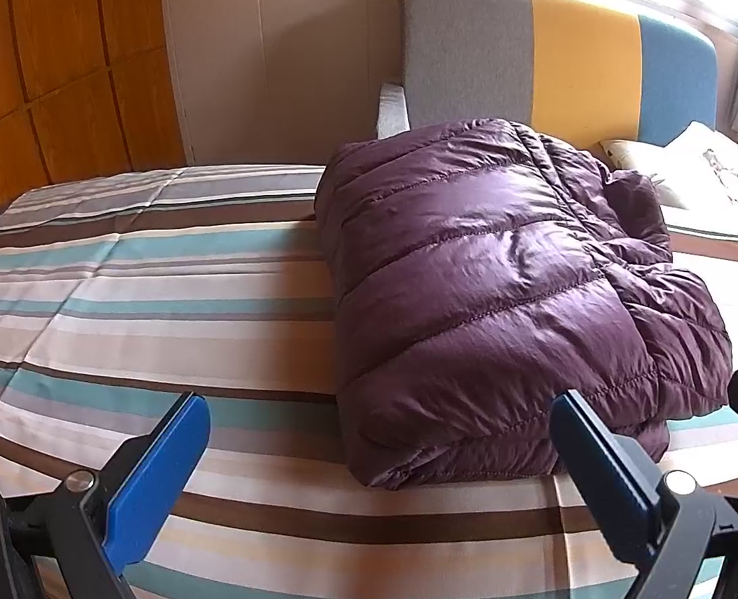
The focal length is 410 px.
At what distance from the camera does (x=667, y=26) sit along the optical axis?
834 millimetres

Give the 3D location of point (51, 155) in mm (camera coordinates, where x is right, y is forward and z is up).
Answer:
(-899, 855, 391)

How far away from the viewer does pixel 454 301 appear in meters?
0.199

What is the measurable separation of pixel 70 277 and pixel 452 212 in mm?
424

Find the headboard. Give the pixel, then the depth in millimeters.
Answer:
[560,60], 941 millimeters

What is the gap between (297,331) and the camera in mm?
313

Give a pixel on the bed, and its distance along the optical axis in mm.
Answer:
(124, 315), 336 mm

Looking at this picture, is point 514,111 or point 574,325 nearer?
point 574,325

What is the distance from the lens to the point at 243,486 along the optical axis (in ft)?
0.711

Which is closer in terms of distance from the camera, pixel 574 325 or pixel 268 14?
pixel 574 325

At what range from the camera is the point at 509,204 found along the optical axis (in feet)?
0.804

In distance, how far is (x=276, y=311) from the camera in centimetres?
33.1

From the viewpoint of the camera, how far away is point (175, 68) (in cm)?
134.1

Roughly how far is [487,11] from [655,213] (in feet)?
3.211

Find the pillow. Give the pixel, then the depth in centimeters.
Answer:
(702, 170), 71.1 centimeters

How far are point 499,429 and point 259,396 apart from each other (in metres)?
0.164

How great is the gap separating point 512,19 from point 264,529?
1235mm

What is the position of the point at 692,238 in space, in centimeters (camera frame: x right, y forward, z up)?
(44.1, 43.1, 7.7)

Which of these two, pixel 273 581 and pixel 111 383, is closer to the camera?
pixel 273 581

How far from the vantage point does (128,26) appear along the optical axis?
3.352 feet
